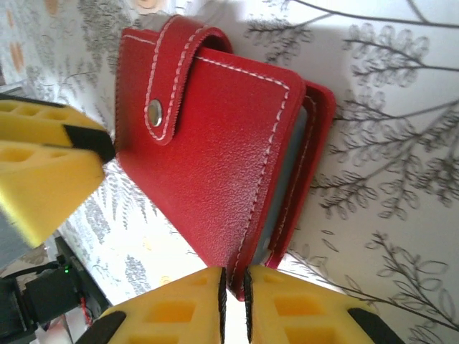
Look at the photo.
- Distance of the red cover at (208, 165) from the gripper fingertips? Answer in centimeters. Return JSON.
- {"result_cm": 4}
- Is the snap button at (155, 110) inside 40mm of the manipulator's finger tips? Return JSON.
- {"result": false}
